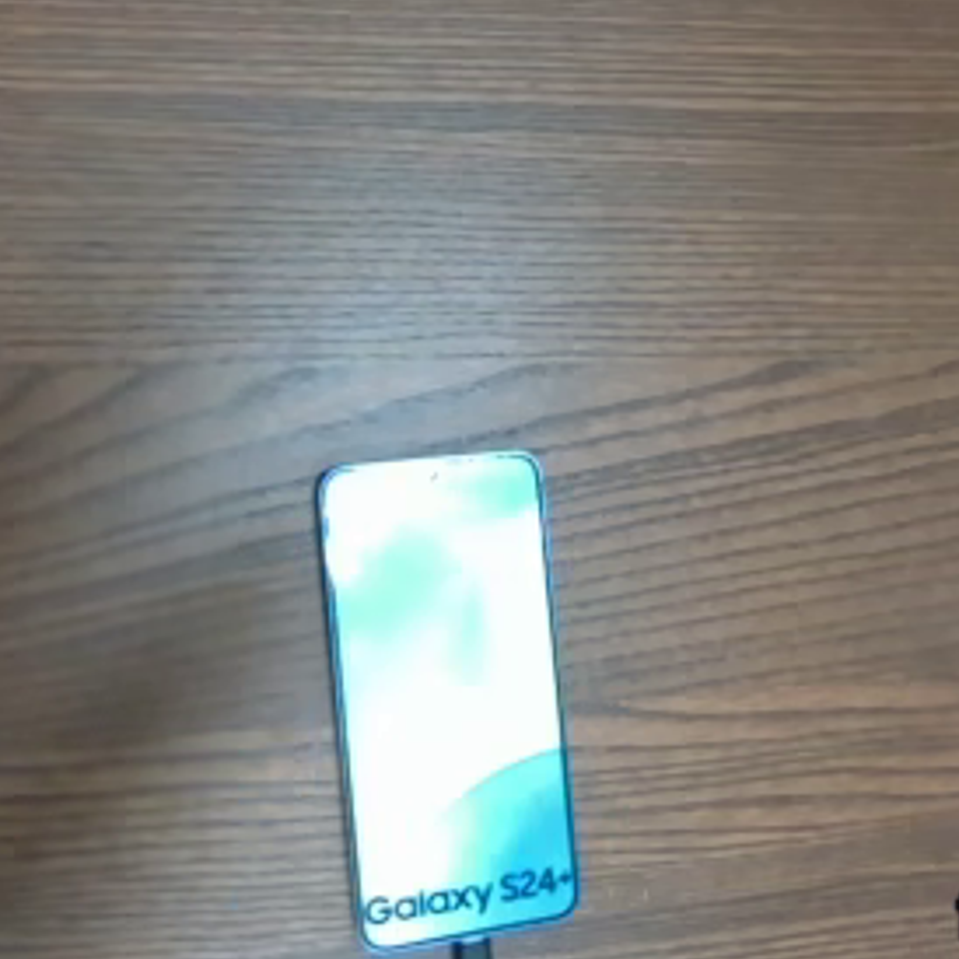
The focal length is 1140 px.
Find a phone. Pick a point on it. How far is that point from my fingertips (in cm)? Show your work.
Where the fingertips would meet: pixel (453, 825), depth ≈ 9.5 cm
Phone: pixel (435, 523), depth ≈ 37.8 cm
Ahead = object depth − fingertip depth = 37.8 − 9.5 = 28.3 cm
Right of the fingertips ≈ -0.9 cm
Down from the fingertips ≈ 0.0 cm
Total distance = √(ahead² + right² + down²) = √(28.3² + (-0.9)² + 0.0²) = 28.3 cm
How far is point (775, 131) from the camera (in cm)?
42.8
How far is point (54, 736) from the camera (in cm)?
35.4
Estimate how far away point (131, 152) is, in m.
0.371
